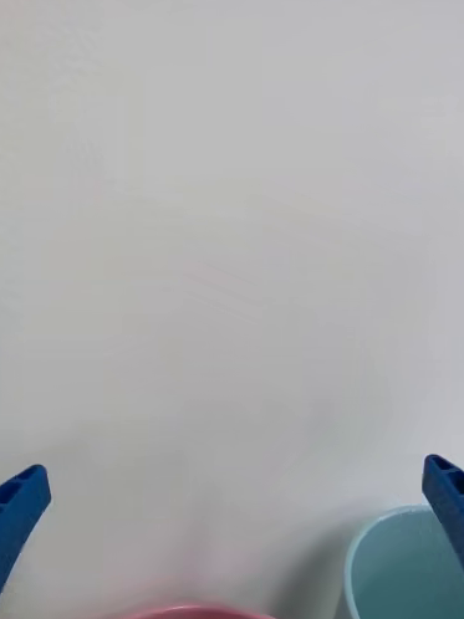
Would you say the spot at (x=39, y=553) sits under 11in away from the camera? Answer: yep
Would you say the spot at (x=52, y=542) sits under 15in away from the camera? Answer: yep
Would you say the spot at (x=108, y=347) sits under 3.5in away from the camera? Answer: nope
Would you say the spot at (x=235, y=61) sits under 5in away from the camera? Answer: nope
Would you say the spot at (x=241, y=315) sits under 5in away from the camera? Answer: nope
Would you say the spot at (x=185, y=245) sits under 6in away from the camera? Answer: nope
